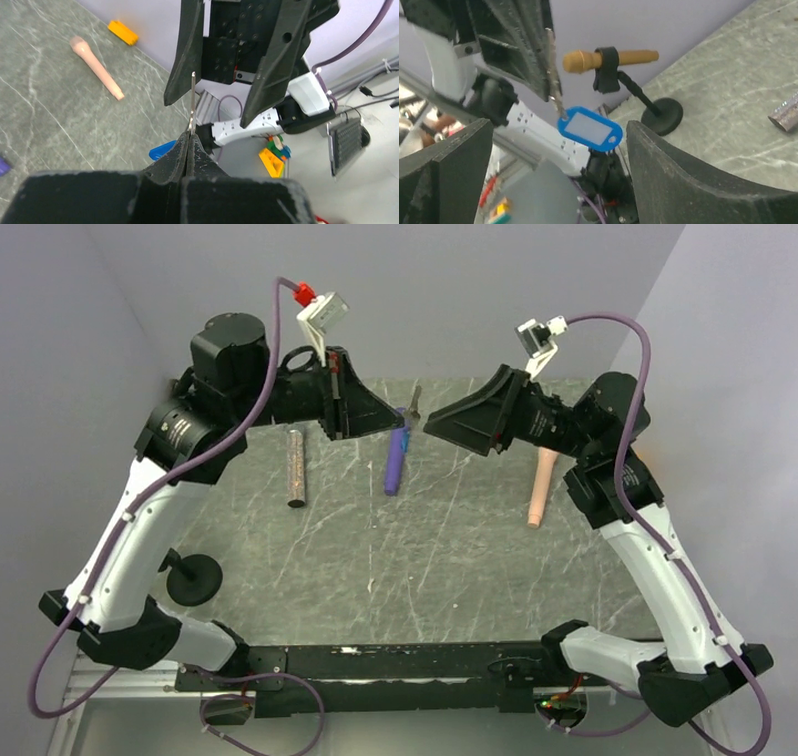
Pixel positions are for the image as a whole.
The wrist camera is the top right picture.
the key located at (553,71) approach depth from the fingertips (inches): 1.5
